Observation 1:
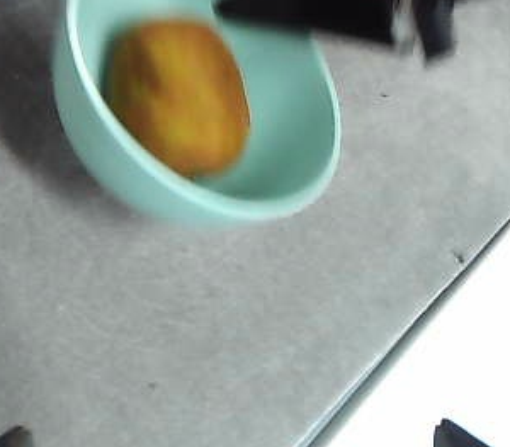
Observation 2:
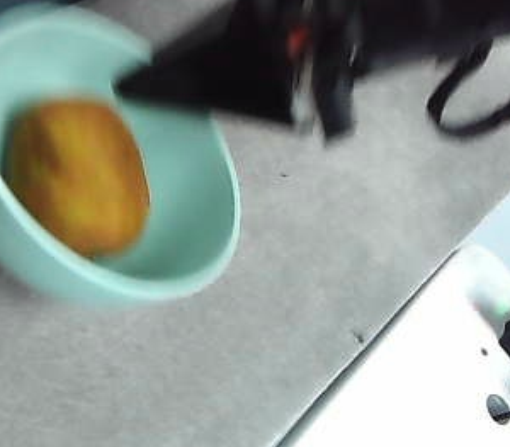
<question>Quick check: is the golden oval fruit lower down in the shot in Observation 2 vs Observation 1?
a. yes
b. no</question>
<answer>a</answer>
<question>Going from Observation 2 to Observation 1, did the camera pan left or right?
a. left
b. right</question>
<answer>a</answer>
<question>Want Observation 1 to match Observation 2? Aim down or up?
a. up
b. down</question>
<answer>a</answer>
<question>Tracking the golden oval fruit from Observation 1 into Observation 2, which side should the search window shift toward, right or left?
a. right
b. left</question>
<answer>b</answer>
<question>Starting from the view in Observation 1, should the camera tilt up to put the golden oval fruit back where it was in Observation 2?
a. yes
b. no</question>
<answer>a</answer>
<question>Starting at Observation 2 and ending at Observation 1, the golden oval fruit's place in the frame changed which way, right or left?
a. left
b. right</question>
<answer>b</answer>
